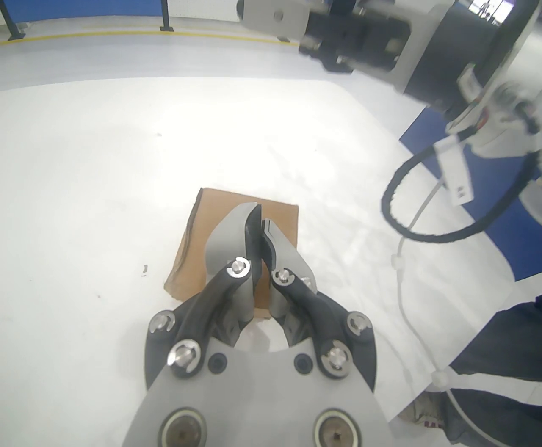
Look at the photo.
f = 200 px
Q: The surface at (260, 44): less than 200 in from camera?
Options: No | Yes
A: Yes
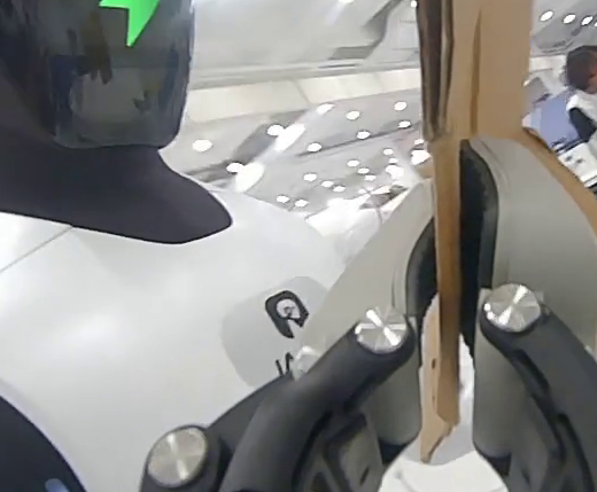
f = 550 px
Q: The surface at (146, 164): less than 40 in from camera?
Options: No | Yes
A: Yes
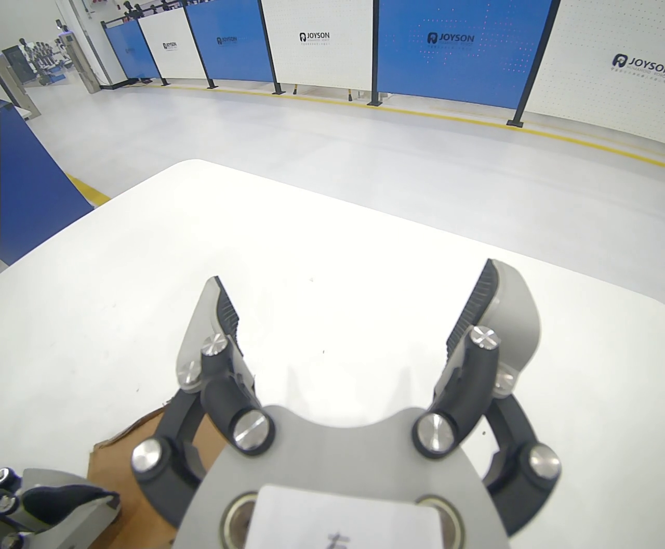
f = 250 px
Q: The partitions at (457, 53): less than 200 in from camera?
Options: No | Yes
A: Yes
